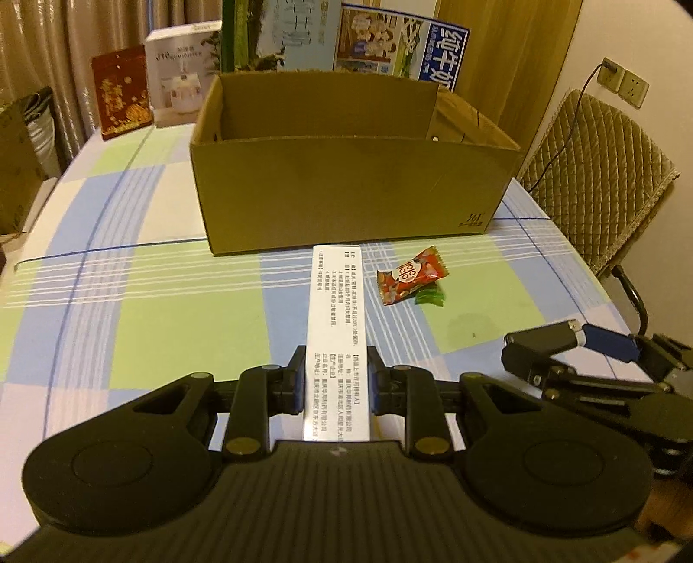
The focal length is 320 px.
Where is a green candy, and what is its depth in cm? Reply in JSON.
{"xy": [429, 297], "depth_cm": 31.9}
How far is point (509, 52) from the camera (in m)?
0.638
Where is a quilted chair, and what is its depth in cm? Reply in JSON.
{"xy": [602, 173], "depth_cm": 62.6}
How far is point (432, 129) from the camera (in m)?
0.472
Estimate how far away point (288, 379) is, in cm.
10.8
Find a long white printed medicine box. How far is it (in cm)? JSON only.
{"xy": [335, 312], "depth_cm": 14.5}
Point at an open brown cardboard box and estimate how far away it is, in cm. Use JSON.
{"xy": [346, 182], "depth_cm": 28.7}
